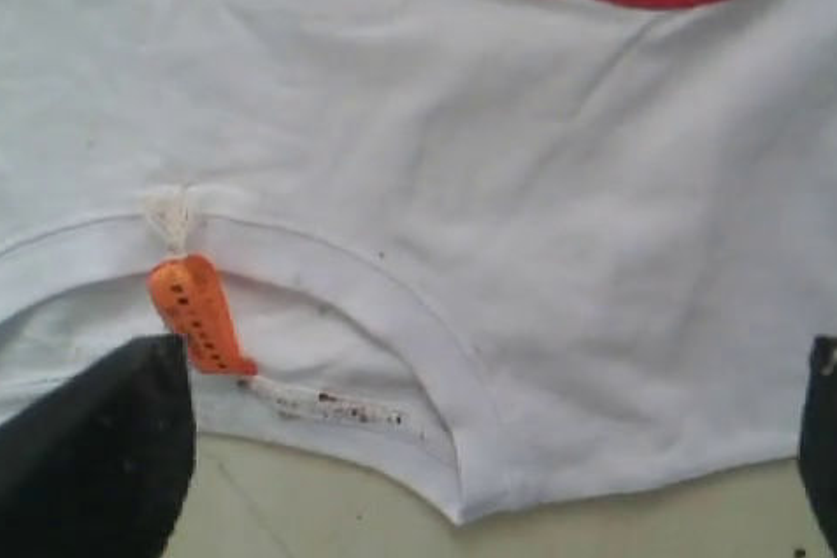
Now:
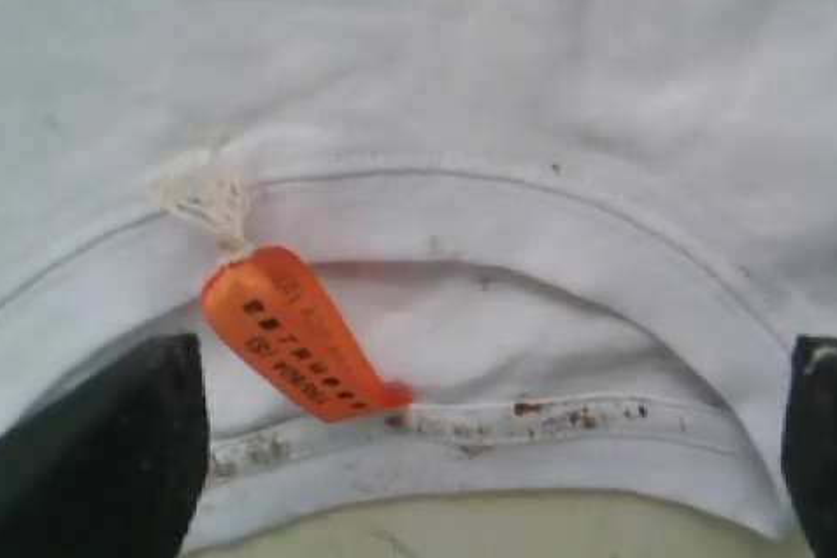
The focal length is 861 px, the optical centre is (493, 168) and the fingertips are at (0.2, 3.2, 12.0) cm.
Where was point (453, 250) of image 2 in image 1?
[307, 286]
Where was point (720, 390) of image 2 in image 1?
[446, 418]
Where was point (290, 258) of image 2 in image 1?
[207, 265]
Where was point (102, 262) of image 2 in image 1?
[94, 235]
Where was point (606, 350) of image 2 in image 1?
[383, 373]
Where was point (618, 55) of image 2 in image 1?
[432, 200]
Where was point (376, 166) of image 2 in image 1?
[275, 224]
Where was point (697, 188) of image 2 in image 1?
[459, 290]
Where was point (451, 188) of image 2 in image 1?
[317, 249]
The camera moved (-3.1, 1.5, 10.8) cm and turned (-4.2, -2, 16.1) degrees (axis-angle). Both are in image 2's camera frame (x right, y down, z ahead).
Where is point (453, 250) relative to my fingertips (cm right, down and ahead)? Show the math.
Match in image 1: (307, 286)
Lens distortion: small
Corrected for the turn = (307, 286) rotated by (4.2, 2, -16.1) degrees = (370, 264)
Disparity in x = 370 − 453 = -83 px
Pixels from centre = 370 − 493 = -123 px
Depth = (focal length × move right − pixels from centre × move ahead) ÷ disparity = (861 × (-3.1) − (-123) × 10.8) ÷ (-83) = (-2669.1 − (-1328.4)) ÷ (-83) = -1340.7 ÷ (-83) = 16.2 cm
Right of the camera = (x − centre x) × depth ÷ focal length = (453 − 493) × 16.2 ÷ 861 = -0.8 cm
Down from the camera = (y − centre y) × depth ÷ focal length = (250 − 168) × 16.2 ÷ 861 = 1.5 cm
Offset = (right, down, depth) − fingertips = (-0.8, 1.5, 16.2) − (0.2, 3.2, 12.0) = (-1.0, -1.7, 4.2) cm
If I closed now, would that point be between the fingertips? no
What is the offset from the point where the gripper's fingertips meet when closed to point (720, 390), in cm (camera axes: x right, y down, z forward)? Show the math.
Match in image 1: (446, 418)
Lens distortion: small
Corrected for the turn = (446, 418) rotated by (4.2, 2, -16.1) degrees = (537, 351)
Disparity in x = 537 − 720 = -183 px
Pixels from centre = 537 − 493 = 44 px
Depth = (focal length × move right − pixels from centre × move ahead) ÷ disparity = (861 × (-3.1) − 44 × 10.8) ÷ (-183) = (-2669.1 − 475.2) ÷ (-183) = -3144.3 ÷ (-183) = 17.2 cm
Right of the camera = (x − centre x) × depth ÷ focal length = (720 − 493) × 17.2 ÷ 861 = 4.5 cm
Down from the camera = (y − centre y) × depth ÷ focal length = (390 − 168) × 17.2 ÷ 861 = 4.4 cm
Offset = (right, down, depth) − fingertips = (4.5, 4.4, 17.2) − (0.2, 3.2, 12.0) = (4.3, 1.2, 5.2) cm
If I closed now, would that point be between the fingertips? no
